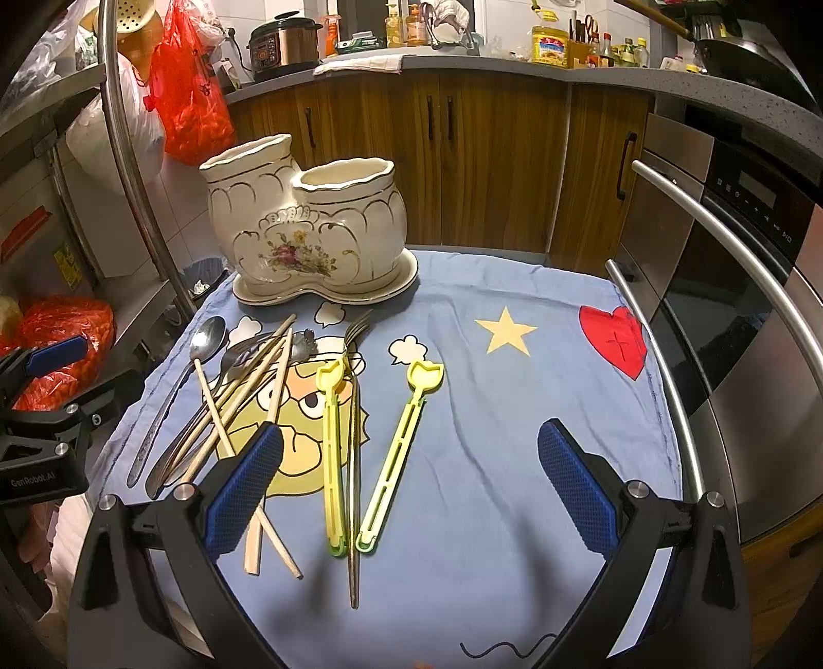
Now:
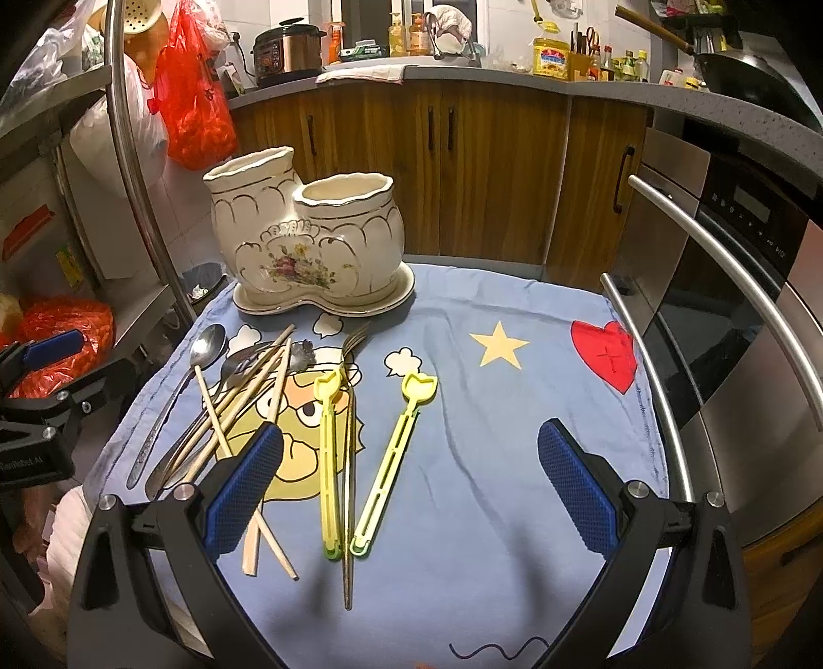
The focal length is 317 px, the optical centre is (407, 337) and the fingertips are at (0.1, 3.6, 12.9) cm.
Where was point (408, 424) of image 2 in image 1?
[414, 414]
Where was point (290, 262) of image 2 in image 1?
[289, 250]
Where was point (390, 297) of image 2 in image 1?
[392, 283]
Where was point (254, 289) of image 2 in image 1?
[253, 279]
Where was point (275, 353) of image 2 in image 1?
[277, 344]
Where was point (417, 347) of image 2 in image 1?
[422, 334]
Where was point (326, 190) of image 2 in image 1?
[325, 176]
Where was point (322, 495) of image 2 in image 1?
[326, 490]
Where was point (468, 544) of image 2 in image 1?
[477, 540]
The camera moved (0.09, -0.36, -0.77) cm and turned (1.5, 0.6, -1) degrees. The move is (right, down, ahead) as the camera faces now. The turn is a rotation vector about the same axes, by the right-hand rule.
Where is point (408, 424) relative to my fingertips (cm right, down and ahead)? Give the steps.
Match in image 1: (414, 414)
Lens distortion: small
Corrected for the turn = (414, 414) rotated by (-1.5, -0.6, 1) degrees = (409, 423)
Shift in x = 409 - 408 = 1 px, too small to triangulate
Depth ≈ 20.5 cm
Right of the camera = (x - centre x) * depth / focal length = (408 - 407) * 20.5 / 317 = 0.1 cm
Down from the camera = (y - centre y) * depth / focal length = (424 - 337) * 20.5 / 317 = 5.6 cm
From the fingertips = (right, down, depth) - fingertips = (0.1, 5.6, 20.5) - (0.1, 3.6, 12.9) = (0.0, 2.0, 7.6) cm
Between the fingers? no
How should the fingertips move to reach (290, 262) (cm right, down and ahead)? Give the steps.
Match in image 1: (289, 250)
Lens distortion: small
Corrected for the turn = (289, 250) rotated by (-1.5, -0.6, 1) degrees = (287, 256)
Shift in y = 256 - 262 = -6 px, too small to triangulate
Depth ≈ 24.4 cm
Right of the camera ≈ -9.7 cm
Down from the camera ≈ -6.3 cm
From the fingertips = (right, down, depth) - fingertips = (-9.7, -6.3, 24.4) - (0.1, 3.6, 12.9) = (-9.8, -9.9, 11.5) cm
Between the fingers? no
